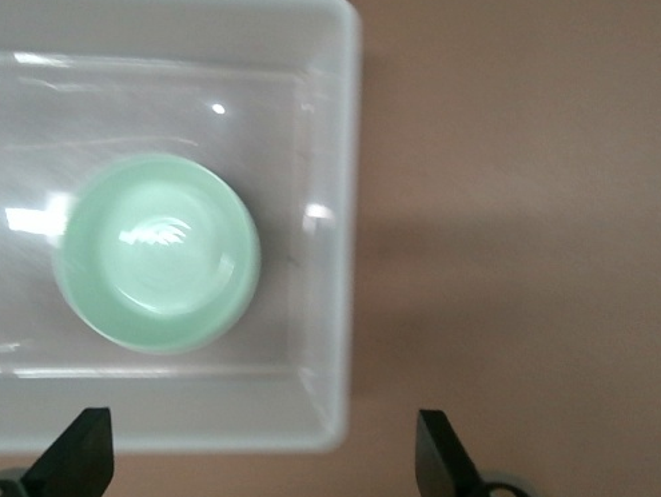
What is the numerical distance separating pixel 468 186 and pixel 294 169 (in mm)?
129

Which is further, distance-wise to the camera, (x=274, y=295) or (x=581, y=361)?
(x=581, y=361)

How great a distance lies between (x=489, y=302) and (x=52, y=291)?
0.31m

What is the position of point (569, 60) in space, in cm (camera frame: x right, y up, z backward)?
(17.9, 14.1, -39.8)

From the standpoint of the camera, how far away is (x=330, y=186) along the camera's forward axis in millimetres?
310

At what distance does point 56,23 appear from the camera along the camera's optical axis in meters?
0.29

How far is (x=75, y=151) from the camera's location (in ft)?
1.12

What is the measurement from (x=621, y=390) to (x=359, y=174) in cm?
26.6

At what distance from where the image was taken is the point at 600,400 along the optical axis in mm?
414

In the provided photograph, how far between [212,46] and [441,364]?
274mm

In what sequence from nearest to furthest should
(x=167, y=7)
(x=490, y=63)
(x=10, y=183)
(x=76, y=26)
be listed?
(x=167, y=7)
(x=76, y=26)
(x=10, y=183)
(x=490, y=63)

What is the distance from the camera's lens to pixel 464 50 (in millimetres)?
383

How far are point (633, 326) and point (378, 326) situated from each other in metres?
0.20

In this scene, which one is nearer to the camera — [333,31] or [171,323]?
[333,31]

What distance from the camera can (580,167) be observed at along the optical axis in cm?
40.2

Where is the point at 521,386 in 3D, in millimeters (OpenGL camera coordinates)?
(144, -105, -402)

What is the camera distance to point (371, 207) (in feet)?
1.24

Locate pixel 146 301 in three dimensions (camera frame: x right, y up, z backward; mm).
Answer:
(-129, -37, -354)

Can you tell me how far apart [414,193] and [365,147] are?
49 mm

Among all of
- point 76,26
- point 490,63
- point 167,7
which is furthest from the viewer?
point 490,63

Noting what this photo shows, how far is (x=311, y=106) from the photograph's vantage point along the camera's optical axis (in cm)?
36.6

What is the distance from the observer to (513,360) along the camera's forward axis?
40.0 centimetres

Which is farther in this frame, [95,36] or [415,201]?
[415,201]
